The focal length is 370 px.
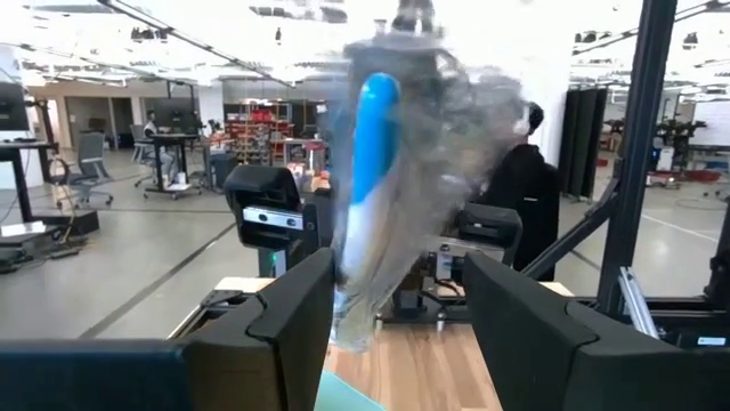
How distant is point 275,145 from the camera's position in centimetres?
530.9

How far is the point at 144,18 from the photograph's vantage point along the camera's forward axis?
14.931 ft

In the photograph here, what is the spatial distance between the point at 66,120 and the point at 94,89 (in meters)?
0.518

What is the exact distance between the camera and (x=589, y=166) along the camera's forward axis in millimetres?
4912

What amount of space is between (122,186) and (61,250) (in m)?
2.288

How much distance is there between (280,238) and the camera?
267mm

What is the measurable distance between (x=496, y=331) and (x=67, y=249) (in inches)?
177.91

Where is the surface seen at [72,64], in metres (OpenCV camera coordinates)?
(-3.715, -1.814, 4.605)

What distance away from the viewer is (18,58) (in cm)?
440.4

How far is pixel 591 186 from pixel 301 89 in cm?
422.6

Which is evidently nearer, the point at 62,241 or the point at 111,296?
the point at 111,296

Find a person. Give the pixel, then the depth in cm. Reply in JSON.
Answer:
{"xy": [519, 195], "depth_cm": 158.0}

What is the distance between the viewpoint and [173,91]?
4976 mm

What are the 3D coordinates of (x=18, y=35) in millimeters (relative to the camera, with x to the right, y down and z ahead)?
(-4133, -2046, 4354)

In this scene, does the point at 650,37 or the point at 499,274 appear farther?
the point at 650,37

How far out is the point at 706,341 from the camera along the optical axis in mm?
638

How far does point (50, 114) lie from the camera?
14.809ft

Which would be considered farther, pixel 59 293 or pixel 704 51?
pixel 704 51
